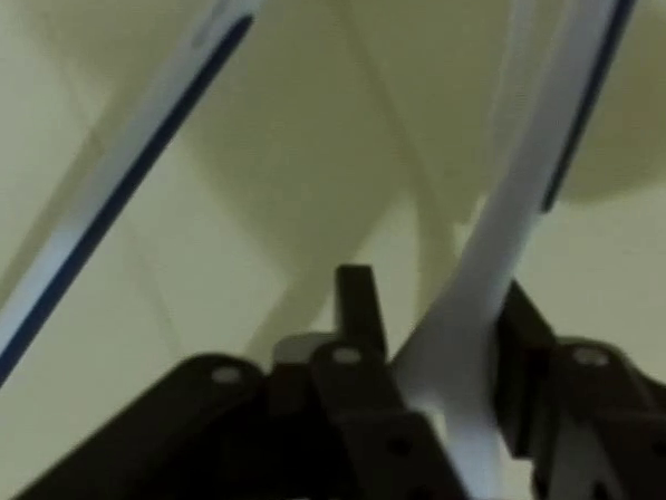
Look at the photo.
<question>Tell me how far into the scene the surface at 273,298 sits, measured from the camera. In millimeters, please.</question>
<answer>Roughly 226 millimeters from the viewpoint.</answer>
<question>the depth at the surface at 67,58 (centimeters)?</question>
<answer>The depth is 23.6 centimeters.</answer>
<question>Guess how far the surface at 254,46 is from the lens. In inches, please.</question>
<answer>8.9 inches or so.</answer>
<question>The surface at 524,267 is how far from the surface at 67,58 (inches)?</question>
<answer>About 5.6 inches, straight-line.</answer>
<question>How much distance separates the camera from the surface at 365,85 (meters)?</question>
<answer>Estimated at 0.219 meters.</answer>
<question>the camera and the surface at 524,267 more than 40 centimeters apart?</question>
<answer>Nope.</answer>
